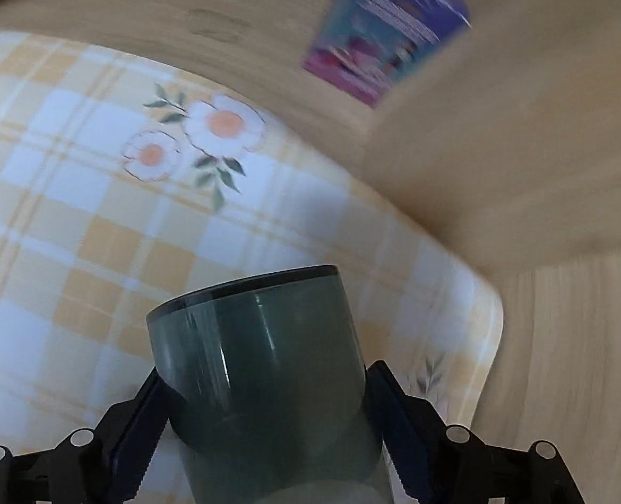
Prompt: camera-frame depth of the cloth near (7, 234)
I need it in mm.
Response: 94

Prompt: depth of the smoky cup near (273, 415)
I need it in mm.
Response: 74

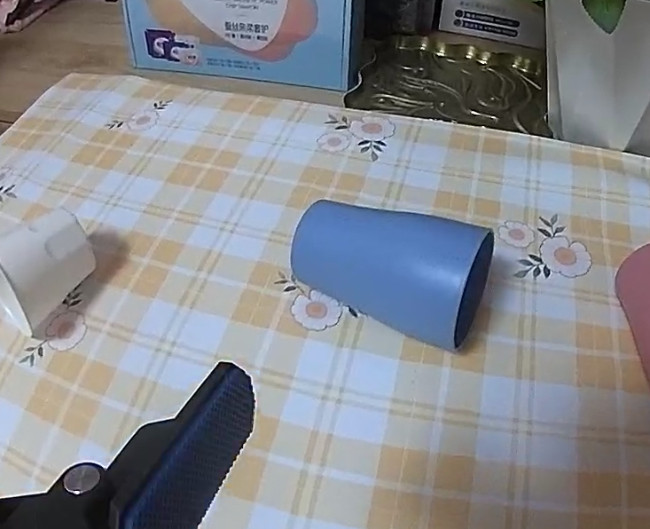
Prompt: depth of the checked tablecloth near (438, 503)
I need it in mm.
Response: 254

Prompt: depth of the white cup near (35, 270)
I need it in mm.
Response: 301

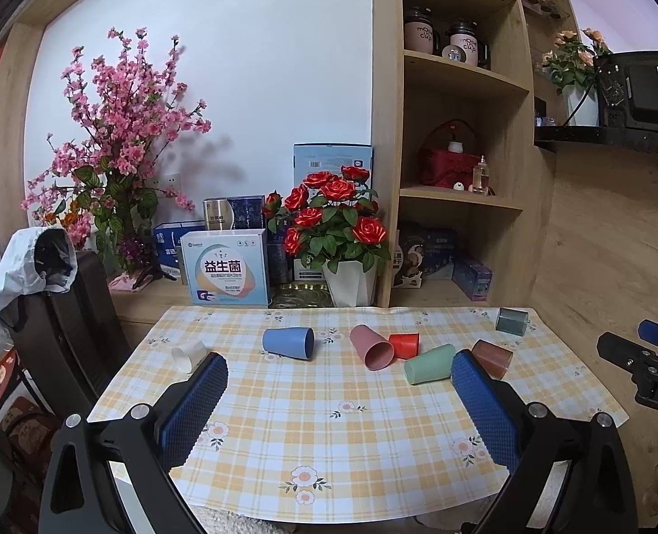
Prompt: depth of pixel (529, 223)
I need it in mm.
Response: 695

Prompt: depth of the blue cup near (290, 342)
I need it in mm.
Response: 577

